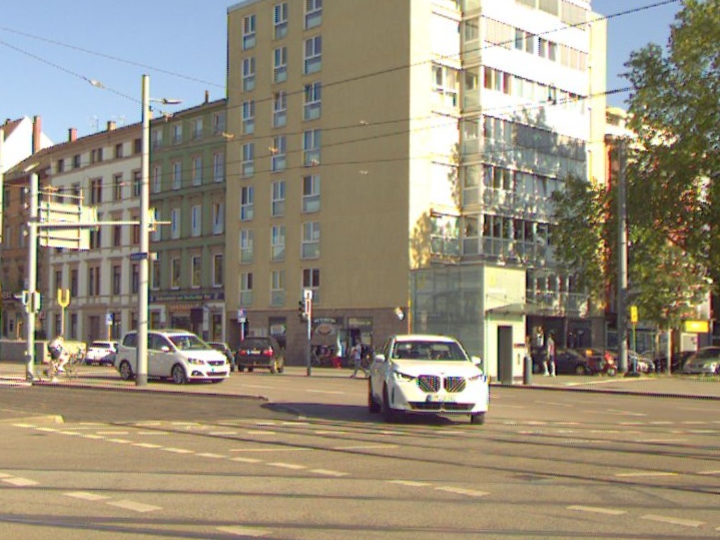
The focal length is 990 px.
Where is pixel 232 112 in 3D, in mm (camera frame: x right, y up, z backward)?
(-8445, 9982, -64845)

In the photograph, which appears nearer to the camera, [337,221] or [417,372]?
[417,372]

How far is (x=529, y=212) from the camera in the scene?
60.9 metres

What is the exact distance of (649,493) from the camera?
10.1 meters

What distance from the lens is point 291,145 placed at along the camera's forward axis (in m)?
60.8

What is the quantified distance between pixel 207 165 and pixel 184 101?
4.81 metres

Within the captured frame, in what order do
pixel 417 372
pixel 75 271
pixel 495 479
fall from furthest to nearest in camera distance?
pixel 75 271, pixel 417 372, pixel 495 479

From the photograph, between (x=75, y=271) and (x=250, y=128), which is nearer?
(x=250, y=128)

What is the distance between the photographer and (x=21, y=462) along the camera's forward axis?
10749mm

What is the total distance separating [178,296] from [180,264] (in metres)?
2.12

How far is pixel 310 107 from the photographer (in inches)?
2378

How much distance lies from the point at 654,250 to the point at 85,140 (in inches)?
1793

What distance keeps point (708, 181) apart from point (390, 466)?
142ft

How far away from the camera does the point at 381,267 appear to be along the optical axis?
5552 centimetres

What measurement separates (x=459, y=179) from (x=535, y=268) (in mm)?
7618

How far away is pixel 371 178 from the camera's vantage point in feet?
185

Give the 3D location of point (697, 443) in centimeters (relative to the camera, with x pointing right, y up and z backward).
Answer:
(488, -246, -1531)

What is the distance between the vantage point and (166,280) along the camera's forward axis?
2725 inches

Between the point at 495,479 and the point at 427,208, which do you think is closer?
the point at 495,479

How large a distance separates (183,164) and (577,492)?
60900 millimetres

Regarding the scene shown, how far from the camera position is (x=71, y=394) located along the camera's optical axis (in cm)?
2337

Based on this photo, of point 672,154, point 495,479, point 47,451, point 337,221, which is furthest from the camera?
point 337,221

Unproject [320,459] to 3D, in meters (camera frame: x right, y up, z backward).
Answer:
(-0.49, -2.19, -11.85)
